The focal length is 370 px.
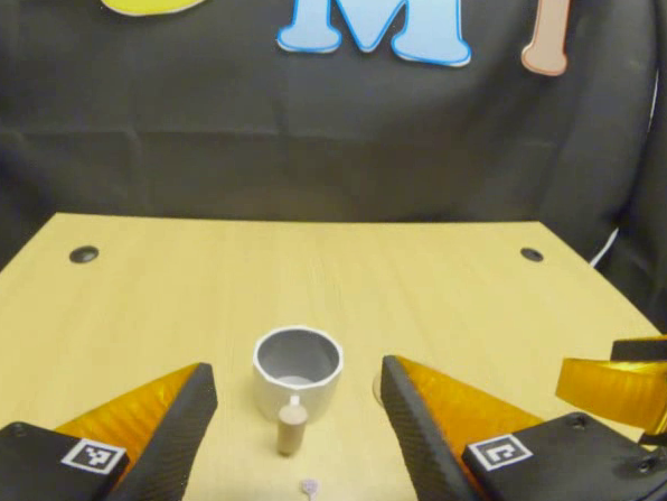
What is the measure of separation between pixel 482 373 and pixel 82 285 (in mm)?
616

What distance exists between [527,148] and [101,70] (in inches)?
38.56

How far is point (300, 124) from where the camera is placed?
662 mm

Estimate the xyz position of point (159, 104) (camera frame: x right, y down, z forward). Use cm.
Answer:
(-34.3, -32.2, 59.3)

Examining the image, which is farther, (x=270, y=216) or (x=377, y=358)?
(x=270, y=216)

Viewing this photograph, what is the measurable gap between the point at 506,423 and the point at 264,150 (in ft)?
2.247

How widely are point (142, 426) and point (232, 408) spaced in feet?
1.028

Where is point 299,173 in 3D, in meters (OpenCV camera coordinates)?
(-0.069, -0.180, 0.716)

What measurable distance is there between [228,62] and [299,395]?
634 mm

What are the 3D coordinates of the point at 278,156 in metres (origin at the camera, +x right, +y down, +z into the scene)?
(-0.110, -0.214, 0.691)

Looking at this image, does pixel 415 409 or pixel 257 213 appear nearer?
pixel 415 409

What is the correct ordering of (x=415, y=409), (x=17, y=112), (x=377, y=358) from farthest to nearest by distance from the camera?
(x=17, y=112) > (x=377, y=358) > (x=415, y=409)

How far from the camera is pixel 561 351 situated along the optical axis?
47.2 centimetres

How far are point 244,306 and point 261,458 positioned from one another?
260mm

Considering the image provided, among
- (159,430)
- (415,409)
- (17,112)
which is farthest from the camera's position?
(17,112)

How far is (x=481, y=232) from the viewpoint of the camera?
79.5 centimetres

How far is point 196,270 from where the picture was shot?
0.560 metres

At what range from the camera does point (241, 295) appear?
0.529m

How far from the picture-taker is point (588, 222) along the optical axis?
90.2 centimetres

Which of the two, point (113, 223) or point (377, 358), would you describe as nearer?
point (377, 358)

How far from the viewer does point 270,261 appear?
0.615m

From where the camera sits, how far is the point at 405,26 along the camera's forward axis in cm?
52.8

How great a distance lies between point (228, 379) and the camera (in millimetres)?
393
